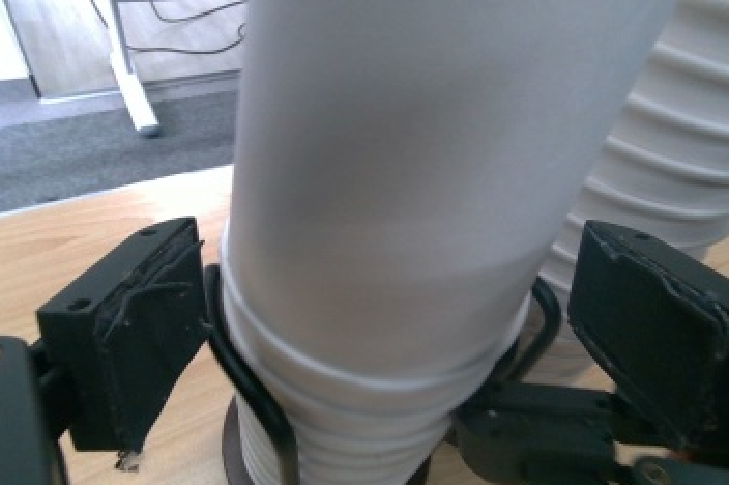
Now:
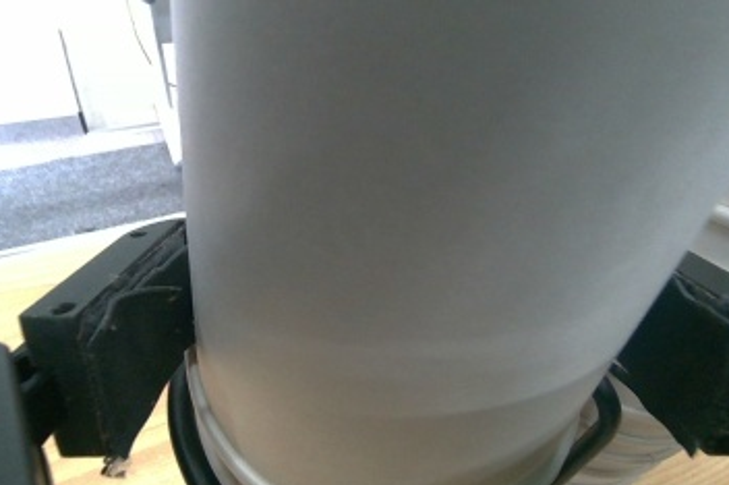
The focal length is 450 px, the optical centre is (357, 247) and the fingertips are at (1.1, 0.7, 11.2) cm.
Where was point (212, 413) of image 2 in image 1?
[248, 305]
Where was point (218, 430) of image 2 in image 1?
[255, 317]
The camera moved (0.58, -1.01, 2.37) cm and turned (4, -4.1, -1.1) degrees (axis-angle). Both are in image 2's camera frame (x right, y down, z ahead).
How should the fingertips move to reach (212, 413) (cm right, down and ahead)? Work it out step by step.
In image 1: (248, 305)
Lens distortion: small
With the camera's turn undone = (248, 305) rotated by (-4, 4.1, 1.1) degrees = (279, 334)
Shift in y = 334 - 413 = -79 px
Pixels from centre = 334 - 247 = 87 px
Depth = (focal length * move down - pixels from centre * move ahead) / shift = (450 * (-1.01) - 87 * 2.37) / (-79) = (-454.5 - 206.19) / (-79) = -660.69 / (-79) = 8.4 cm
Right of the camera = (x - centre x) * depth / focal length = (212 - 357) * 8.4 / 450 = -2.7 cm
Down from the camera = (y - centre y) * depth / focal length = (413 - 247) * 8.4 / 450 = 3.1 cm
Offset = (right, down, depth) - fingertips = (-2.7, 3.1, 8.4) - (1.1, 0.7, 11.2) = (-3.8, 2.4, -2.8) cm
Would the fingertips close on that exact spot? maybe
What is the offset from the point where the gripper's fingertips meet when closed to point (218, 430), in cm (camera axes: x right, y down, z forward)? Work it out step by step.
In image 1: (255, 317)
Lens distortion: small
With the camera's turn undone = (255, 317) rotated by (-4, 4.1, 1.1) degrees = (286, 347)
Shift in y = 347 - 430 = -83 px
Pixels from centre = 347 - 247 = 100 px
Depth = (focal length * move down - pixels from centre * move ahead) / shift = (450 * (-1.01) - 100 * 2.37) / (-83) = (-454.5 - 237) / (-83) = -691.5 / (-83) = 8.3 cm
Right of the camera = (x - centre x) * depth / focal length = (218 - 357) * 8.3 / 450 = -2.6 cm
Down from the camera = (y - centre y) * depth / focal length = (430 - 247) * 8.3 / 450 = 3.4 cm
Offset = (right, down, depth) - fingertips = (-2.6, 3.4, 8.3) - (1.1, 0.7, 11.2) = (-3.7, 2.7, -2.9) cm
Would the fingertips close on that exact spot? maybe
